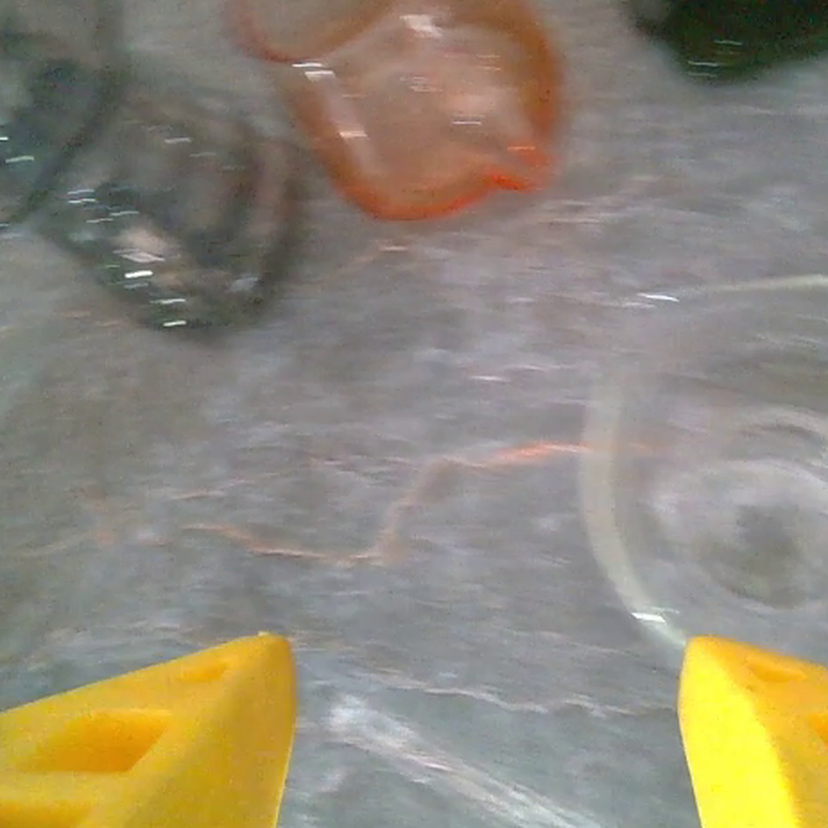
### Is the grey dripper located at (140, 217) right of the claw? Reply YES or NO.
NO

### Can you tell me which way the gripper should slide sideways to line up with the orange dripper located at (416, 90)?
left

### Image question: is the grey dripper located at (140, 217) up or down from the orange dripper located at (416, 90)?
down

